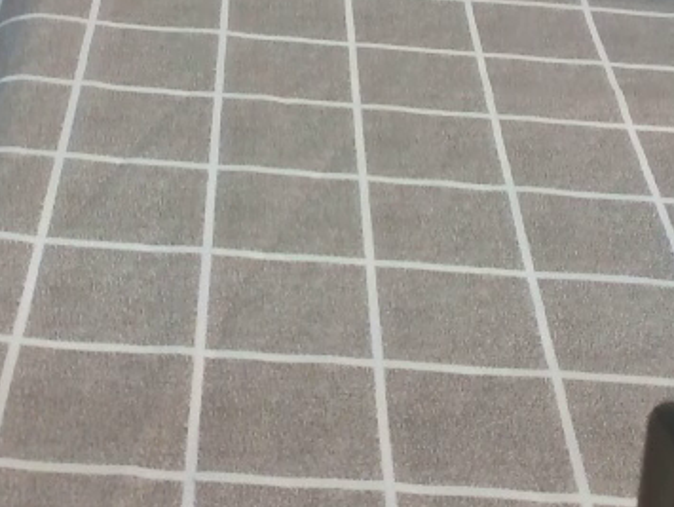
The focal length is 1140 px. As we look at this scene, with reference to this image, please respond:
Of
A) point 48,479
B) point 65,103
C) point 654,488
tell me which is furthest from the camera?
point 65,103

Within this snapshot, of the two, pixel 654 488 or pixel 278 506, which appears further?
pixel 278 506

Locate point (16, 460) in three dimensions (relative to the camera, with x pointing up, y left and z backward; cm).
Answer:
(-5.1, 7.9, -28.2)

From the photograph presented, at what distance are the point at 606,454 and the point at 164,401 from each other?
0.382 ft

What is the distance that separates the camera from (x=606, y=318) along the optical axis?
34.4cm

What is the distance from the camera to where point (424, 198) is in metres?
0.374

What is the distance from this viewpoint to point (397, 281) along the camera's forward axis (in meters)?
0.345

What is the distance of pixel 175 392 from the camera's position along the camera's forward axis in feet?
0.996

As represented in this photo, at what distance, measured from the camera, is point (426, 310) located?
337 mm

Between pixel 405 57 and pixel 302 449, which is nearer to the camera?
pixel 302 449

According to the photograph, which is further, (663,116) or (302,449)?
(663,116)

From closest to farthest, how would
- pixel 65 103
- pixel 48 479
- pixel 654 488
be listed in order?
1. pixel 654 488
2. pixel 48 479
3. pixel 65 103

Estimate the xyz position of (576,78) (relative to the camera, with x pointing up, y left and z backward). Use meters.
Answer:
(0.066, -0.090, -0.436)

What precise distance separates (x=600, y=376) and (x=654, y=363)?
0.058 ft

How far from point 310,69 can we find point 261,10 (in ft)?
0.140

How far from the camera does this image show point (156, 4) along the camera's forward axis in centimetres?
44.2

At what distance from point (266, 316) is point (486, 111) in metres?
0.133

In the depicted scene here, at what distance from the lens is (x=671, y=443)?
105 millimetres

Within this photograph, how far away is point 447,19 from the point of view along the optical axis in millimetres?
457

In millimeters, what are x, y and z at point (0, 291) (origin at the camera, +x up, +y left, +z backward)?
(-11, 95, -321)

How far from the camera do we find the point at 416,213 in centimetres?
36.8

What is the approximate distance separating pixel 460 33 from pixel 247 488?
0.759 ft

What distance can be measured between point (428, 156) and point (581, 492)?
13.5 centimetres
